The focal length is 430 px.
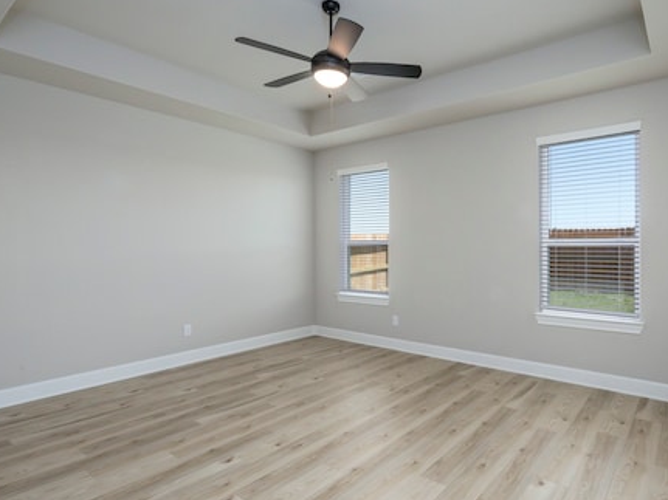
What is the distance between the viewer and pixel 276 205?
5696 mm

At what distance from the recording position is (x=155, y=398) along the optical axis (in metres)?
3.73

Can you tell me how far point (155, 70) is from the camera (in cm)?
392

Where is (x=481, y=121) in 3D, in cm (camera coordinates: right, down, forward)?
(156, -136, 447)

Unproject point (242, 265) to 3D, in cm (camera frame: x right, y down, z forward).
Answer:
(-110, 18, 531)

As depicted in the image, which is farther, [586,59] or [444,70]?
[444,70]

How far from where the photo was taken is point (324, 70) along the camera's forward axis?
2.90 meters

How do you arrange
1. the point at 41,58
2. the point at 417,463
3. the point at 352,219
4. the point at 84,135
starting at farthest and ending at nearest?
the point at 352,219, the point at 84,135, the point at 41,58, the point at 417,463

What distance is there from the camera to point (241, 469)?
8.25 feet

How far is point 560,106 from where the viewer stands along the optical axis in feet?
12.9

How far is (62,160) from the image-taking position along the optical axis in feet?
12.8

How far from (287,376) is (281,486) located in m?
1.93

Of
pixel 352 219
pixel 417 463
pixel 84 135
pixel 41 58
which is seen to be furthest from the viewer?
pixel 352 219

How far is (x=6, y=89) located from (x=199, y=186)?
71.5 inches

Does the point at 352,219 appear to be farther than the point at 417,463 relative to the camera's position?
Yes

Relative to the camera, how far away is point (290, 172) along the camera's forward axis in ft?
19.3

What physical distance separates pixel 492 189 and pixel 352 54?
1933 millimetres

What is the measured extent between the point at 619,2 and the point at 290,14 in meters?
2.28

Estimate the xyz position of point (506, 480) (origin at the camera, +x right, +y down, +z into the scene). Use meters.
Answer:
(0.94, 1.25, 2.32)

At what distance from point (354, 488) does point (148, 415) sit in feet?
6.08

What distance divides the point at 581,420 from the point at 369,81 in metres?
3.54

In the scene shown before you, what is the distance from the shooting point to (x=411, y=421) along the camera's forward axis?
3.13 m

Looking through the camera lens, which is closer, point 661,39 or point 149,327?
point 661,39
